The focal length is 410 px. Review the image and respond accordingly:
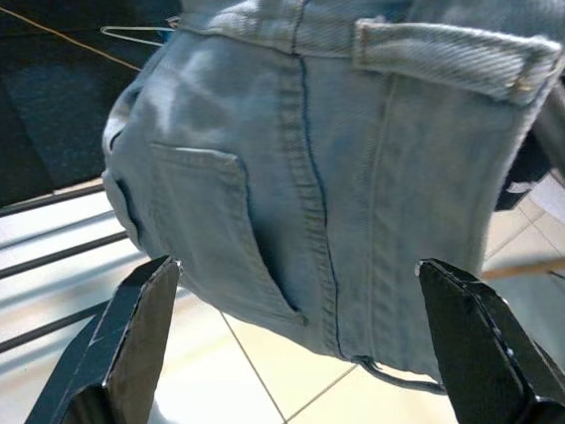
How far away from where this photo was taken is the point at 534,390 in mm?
65

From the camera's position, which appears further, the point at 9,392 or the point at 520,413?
the point at 9,392

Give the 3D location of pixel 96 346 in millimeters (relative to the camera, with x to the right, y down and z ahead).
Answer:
(-33, 24, 70)

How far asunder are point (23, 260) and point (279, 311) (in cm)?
66.8

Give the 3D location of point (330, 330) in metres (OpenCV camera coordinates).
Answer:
(0.030, 0.075, 0.256)

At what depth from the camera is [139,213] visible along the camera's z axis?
34.5 centimetres

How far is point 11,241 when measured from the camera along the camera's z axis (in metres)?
0.752

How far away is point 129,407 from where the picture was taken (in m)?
0.072

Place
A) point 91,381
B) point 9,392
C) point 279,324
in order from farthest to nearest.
1. point 9,392
2. point 279,324
3. point 91,381

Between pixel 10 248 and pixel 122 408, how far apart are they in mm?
834

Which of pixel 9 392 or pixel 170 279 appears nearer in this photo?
pixel 170 279

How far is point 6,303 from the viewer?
2.299ft

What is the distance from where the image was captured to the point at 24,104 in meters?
0.898

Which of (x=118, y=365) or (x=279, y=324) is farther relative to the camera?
(x=279, y=324)

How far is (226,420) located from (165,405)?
117 millimetres

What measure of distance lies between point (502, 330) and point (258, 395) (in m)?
0.798

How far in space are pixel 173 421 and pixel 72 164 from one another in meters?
0.568

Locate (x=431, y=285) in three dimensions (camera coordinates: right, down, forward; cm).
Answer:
(3.8, 1.9, 10.4)

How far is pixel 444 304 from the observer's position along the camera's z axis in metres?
0.095

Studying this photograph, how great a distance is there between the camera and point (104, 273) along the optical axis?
792mm

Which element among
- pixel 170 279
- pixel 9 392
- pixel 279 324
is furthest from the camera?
pixel 9 392

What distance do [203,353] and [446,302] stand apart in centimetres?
76.7

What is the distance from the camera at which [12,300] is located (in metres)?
0.707
